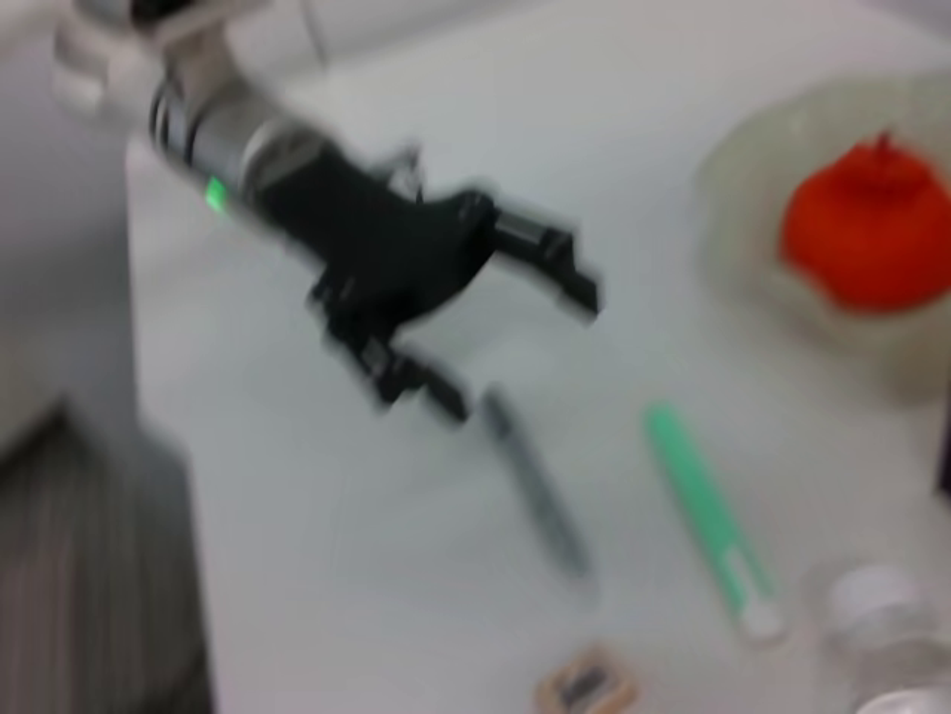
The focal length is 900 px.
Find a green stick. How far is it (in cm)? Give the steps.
Position in the image: (713, 521)
Edges: (692, 532), (730, 513)
Apparent span = sqrt((730 - 692)**2 + (532 - 513)**2) = 42 px
Physical span ~ 1.8 cm
Depth = focal length * physical span / apparent span = 900 * 1.8 / 42 = 38.6 cm
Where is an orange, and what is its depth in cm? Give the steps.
Position in the image: (875, 223)
Edges: (825, 167), (919, 304)
Apparent span = sqrt((919 - 825)**2 + (304 - 167)**2) = 166 px
Physical span ~ 8.3 cm
Depth = focal length * physical span / apparent span = 900 * 8.3 / 166 = 45.0 cm
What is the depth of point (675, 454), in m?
0.421
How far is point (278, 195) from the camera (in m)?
0.399
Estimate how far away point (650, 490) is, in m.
0.408
